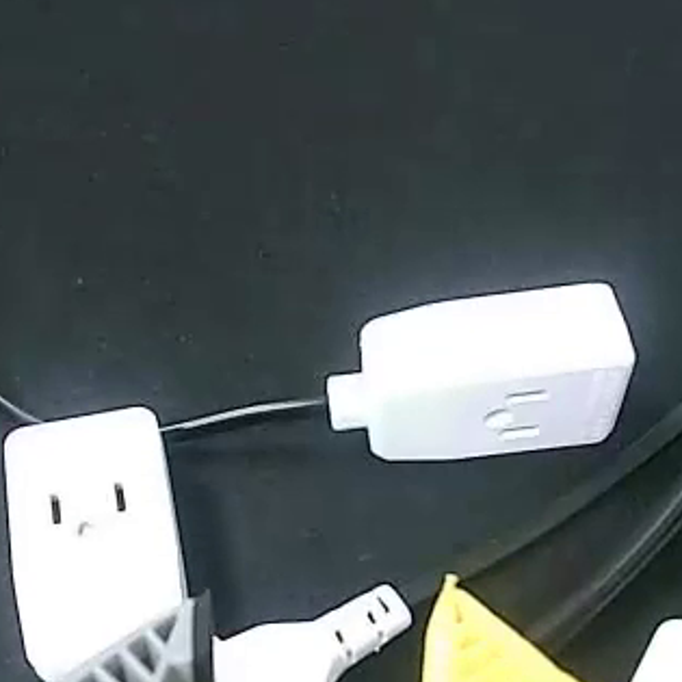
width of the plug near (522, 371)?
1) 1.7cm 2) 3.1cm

2) 3.1cm

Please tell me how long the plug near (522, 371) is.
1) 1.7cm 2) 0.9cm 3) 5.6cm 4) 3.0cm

3) 5.6cm

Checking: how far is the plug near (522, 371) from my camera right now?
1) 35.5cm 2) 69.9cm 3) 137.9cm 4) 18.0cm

4) 18.0cm

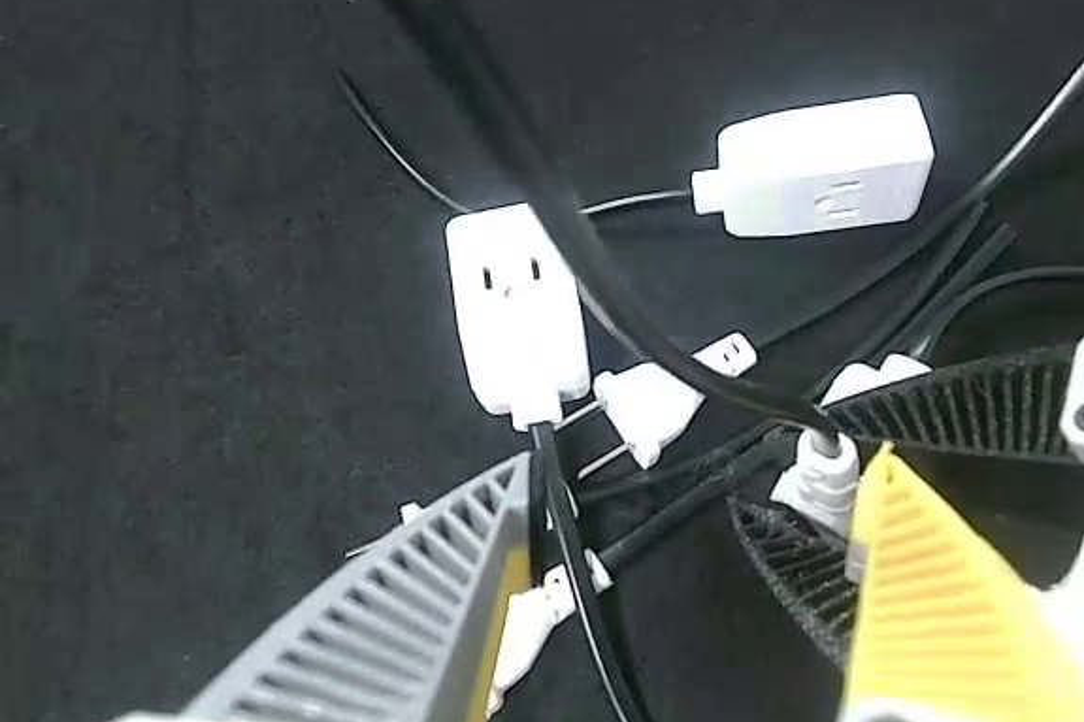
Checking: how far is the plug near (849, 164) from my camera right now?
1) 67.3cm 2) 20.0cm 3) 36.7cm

2) 20.0cm

